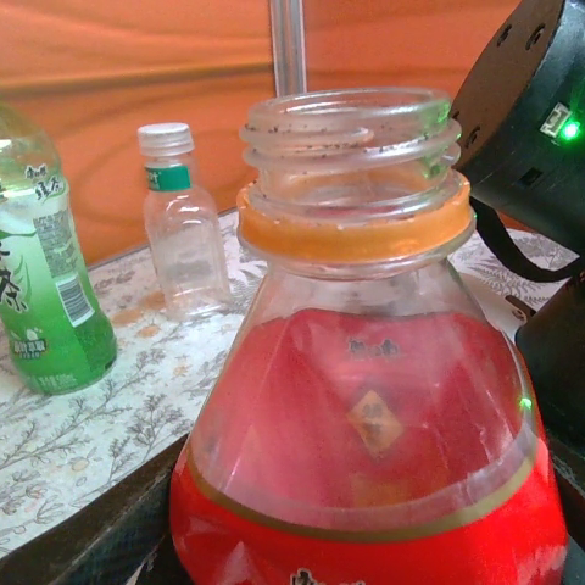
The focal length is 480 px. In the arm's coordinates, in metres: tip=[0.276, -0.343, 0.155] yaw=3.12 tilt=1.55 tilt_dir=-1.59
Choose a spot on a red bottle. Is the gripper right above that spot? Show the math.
Red bottle: pixel (368, 416)
Where the gripper would land: (365, 455)
Offset right in the picture ~ 0.000 m
Offset up in the picture ~ -0.020 m (measured in the arm's xy plane; from this camera angle, the point appears above the landing spot)
Picture right, in the arm's axes = (cos(yaw), sin(yaw)) = (cos(3.12), sin(3.12)) = (-1.000, 0.022)
Picture up, in the arm's axes = (-sin(yaw), cos(yaw)) = (-0.022, -1.000)
Move = offset right * picture right + offset up * picture up = 0.000 * (-1.000, 0.022) + (-0.020) * (-0.022, -1.000) = (0.000, 0.020) m
Target = tip + move = (0.276, -0.343) + (0.000, 0.020) = (0.276, -0.323) m
Length of the move = sqrt(0.000**2 + 0.020**2) = 0.02000 m
Lined up (within 0.02 m)? 0.02000 >= 0.02, so no
